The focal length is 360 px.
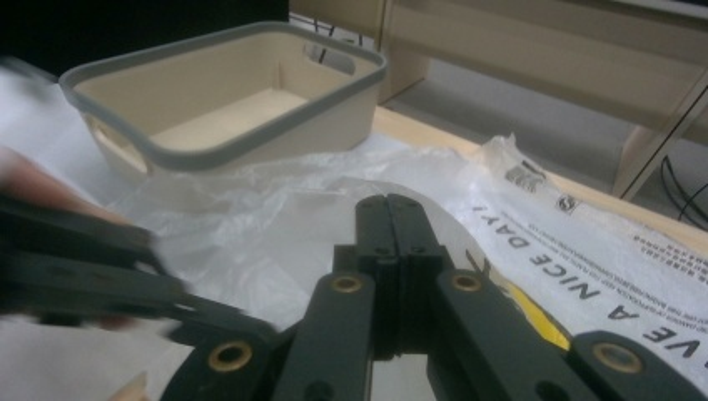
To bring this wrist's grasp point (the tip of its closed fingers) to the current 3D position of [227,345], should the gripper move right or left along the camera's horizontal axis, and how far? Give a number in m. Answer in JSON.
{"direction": "left", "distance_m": 0.028}

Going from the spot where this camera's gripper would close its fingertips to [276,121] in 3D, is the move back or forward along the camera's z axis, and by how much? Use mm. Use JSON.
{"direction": "forward", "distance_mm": 171}

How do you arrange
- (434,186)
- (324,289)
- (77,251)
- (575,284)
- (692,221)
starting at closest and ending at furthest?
(324,289) < (77,251) < (575,284) < (434,186) < (692,221)

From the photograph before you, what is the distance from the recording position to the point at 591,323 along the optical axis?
0.247 meters

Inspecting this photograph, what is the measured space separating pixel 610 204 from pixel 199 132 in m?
0.471

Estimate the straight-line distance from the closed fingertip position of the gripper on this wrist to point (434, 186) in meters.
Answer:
0.254

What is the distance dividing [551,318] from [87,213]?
273 mm

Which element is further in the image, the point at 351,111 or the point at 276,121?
the point at 351,111

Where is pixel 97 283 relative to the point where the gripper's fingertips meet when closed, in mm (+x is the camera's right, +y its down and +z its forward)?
(-93, 21, 6)

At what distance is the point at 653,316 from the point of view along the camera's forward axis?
0.775 ft

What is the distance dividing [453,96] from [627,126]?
1010 millimetres

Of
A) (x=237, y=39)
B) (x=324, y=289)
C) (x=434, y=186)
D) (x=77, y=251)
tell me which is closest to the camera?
(x=324, y=289)

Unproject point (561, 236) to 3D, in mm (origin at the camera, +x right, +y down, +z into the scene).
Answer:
(170, 29, 296)

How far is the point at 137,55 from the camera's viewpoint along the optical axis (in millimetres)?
357

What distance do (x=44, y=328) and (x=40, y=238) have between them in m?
0.170

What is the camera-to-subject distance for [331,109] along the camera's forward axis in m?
0.337

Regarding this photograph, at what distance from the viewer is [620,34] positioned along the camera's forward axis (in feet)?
3.994

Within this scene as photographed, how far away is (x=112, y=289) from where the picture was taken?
0.119 metres

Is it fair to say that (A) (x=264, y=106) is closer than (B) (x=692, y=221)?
Yes

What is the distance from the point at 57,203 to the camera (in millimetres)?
125

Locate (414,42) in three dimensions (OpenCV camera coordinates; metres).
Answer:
(0.282, -0.726, 1.664)

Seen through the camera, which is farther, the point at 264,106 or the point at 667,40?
the point at 667,40

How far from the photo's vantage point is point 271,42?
1.555 ft

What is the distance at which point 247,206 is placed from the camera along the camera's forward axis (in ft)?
0.982

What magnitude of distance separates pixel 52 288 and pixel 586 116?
2.546 meters

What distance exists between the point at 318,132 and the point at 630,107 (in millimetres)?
1461

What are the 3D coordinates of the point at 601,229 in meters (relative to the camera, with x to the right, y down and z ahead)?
(0.189, 0.022, 0.274)
